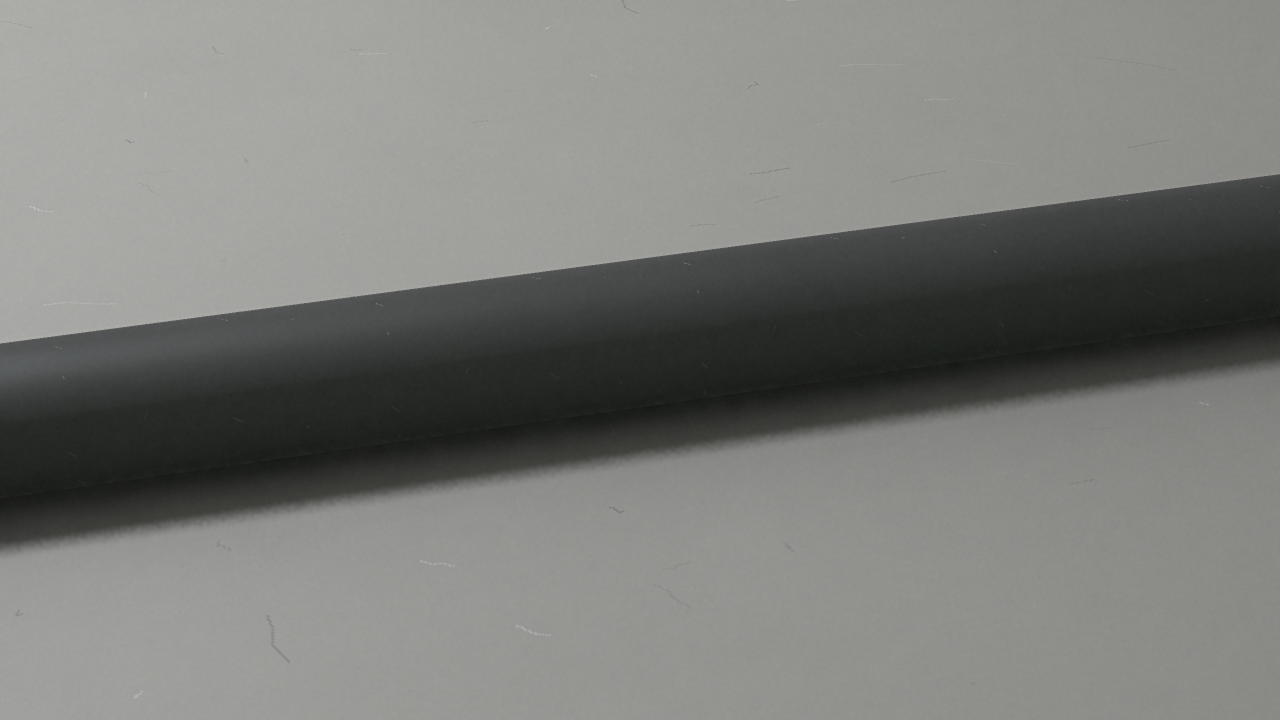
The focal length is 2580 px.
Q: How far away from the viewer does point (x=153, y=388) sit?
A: 404 millimetres
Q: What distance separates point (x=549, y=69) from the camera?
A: 571 millimetres
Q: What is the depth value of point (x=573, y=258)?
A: 486 millimetres
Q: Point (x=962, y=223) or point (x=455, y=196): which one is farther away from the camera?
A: point (x=455, y=196)
